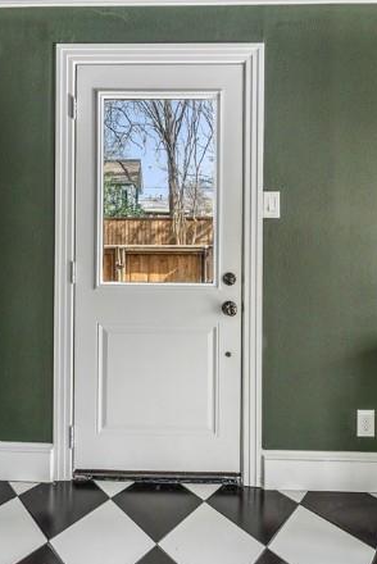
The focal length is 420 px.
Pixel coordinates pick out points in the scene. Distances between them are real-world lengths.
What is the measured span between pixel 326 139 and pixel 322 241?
0.48m

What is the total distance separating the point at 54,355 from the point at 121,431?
1.59 ft

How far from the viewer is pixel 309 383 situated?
2088mm

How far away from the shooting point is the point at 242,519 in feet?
6.23

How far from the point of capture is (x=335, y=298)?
2038mm

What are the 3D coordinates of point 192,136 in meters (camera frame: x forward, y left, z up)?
(1.92, -0.02, 0.71)

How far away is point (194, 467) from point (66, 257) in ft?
3.85

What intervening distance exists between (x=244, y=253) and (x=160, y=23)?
3.78 feet

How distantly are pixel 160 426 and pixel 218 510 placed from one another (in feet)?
1.36

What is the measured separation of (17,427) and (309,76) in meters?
2.17

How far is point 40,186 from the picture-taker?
1898 millimetres

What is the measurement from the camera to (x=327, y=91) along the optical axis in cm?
189

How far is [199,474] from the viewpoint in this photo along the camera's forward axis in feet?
7.03

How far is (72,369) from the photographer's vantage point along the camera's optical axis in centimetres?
202

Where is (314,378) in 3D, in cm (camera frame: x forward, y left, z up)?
(209, -58, -43)

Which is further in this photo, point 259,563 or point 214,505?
point 214,505

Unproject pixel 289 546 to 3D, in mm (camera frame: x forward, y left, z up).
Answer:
(1773, -370, -981)

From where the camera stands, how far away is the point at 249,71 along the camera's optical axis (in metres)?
1.85

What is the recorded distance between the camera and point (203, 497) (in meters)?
2.02
